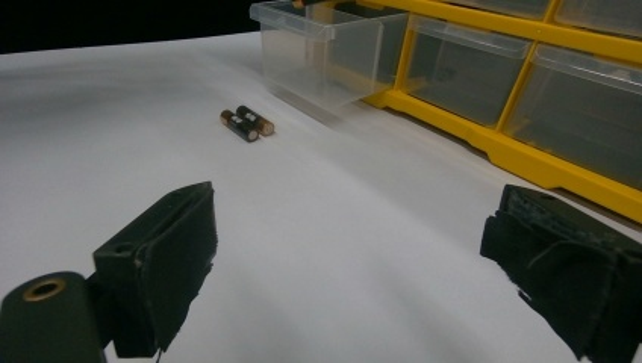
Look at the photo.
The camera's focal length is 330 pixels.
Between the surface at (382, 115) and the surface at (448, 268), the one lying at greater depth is the surface at (382, 115).
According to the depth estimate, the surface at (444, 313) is 17.6 cm from the camera.
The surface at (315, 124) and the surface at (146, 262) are 29.5 cm apart.
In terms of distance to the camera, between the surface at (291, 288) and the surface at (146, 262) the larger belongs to the surface at (291, 288).
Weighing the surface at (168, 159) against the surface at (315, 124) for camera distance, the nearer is the surface at (168, 159).
